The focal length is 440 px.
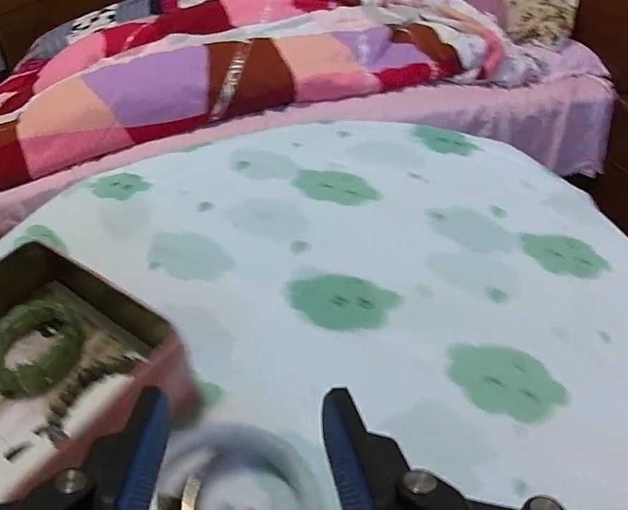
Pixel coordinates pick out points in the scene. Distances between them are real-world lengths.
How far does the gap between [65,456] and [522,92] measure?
3.973 feet

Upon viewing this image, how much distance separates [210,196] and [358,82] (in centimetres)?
67.4

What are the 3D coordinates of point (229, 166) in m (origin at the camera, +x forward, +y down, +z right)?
(0.377, -0.079, -0.073)

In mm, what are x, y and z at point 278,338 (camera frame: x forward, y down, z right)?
(239, 46, -19)

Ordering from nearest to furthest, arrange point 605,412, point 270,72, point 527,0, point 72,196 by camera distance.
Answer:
point 605,412, point 72,196, point 270,72, point 527,0

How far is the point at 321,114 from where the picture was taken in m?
0.857

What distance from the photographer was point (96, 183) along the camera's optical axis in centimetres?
37.0

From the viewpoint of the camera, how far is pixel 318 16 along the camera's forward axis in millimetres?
1043

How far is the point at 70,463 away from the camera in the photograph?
0.136 metres

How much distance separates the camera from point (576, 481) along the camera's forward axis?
16.1 centimetres

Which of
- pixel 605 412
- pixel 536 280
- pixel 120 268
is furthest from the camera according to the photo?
pixel 120 268

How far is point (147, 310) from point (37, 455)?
0.097 m

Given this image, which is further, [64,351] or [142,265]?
[142,265]

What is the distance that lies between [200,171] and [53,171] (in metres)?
0.515

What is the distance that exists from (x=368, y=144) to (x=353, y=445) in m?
0.339

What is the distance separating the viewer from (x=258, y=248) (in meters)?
0.296

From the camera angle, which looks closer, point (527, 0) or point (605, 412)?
point (605, 412)

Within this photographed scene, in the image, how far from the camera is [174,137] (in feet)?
2.567

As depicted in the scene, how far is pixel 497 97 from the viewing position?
3.205 ft

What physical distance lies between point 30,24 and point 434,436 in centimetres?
337.2

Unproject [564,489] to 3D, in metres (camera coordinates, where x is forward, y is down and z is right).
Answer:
(0.159, 0.104, 0.124)

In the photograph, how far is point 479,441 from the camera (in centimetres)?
18.5
